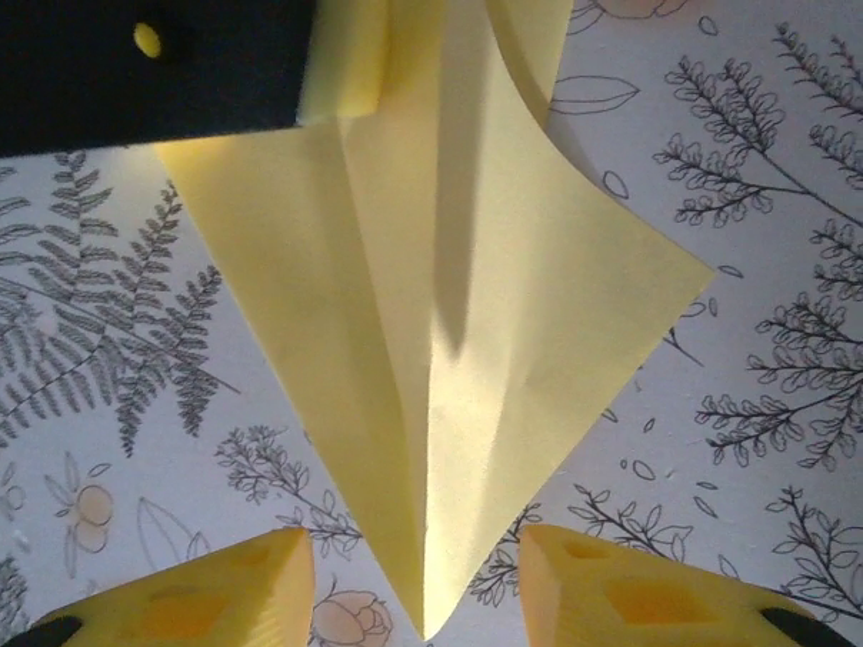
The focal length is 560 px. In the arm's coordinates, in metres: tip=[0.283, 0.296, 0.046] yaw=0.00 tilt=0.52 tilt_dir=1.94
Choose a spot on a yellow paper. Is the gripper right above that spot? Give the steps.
Yellow paper: pixel (452, 300)
Spot straight below the gripper: (442, 510)
Offset right in the image ≈ 0.003 m
Offset up in the image ≈ 0.046 m
Image right, in the arm's axes = (cos(yaw), sin(yaw)) = (cos(0.00), sin(0.00)) = (1.000, 0.000)
Image up, in the arm's axes = (-sin(yaw), cos(yaw)) = (0.000, 1.000)
Move = offset right * image right + offset up * image up = 0.003 * (1.000, 0.000) + 0.046 * (0.000, 1.000) = (0.003, 0.046) m
Goal = tip + move = (0.283, 0.296) + (0.003, 0.046) = (0.286, 0.342) m
Length of the move = sqrt(0.003^2 + 0.046^2) = 0.046 m
Lined up (within 0.02 m)? 0.046 >= 0.02, so no
